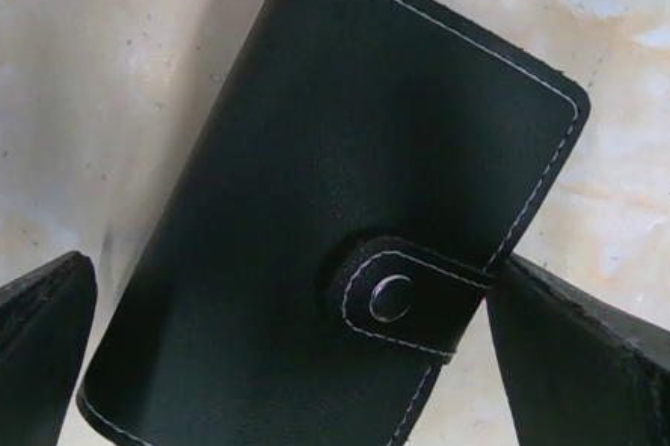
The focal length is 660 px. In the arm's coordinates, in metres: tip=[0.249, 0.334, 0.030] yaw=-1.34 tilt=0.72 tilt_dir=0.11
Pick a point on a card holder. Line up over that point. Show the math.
Card holder: pixel (331, 231)
Spot straight below the gripper: (289, 264)
Offset right in the picture ~ 0.005 m
Offset up in the picture ~ 0.014 m
Picture right, in the arm's axes = (cos(yaw), sin(yaw)) = (cos(-1.34), sin(-1.34)) = (0.229, -0.973)
Picture up, in the arm's axes = (-sin(yaw), cos(yaw)) = (0.973, 0.229)
Move = offset right * picture right + offset up * picture up = 0.005 * (0.229, -0.973) + 0.014 * (0.973, 0.229) = (0.015, -0.002) m
New position = tip + move = (0.249, 0.334) + (0.015, -0.002) = (0.264, 0.332) m
Distance to move = sqrt(0.015**2 + (-0.002)**2) = 0.015 m
Lined up to begin with (within 0.02 m)? 0.015 < 0.02, so yes
